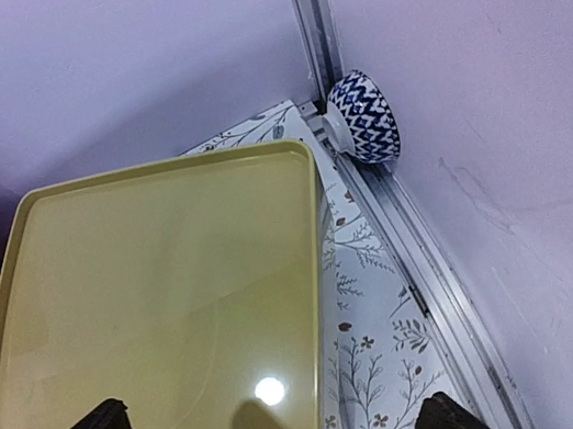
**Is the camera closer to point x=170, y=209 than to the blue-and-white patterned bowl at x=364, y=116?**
yes

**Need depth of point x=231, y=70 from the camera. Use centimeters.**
41 centimeters

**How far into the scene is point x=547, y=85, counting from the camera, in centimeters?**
15 centimeters

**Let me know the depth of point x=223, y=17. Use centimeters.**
35 centimeters

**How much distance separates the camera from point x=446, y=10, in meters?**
0.19 meters

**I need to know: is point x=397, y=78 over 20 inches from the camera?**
no

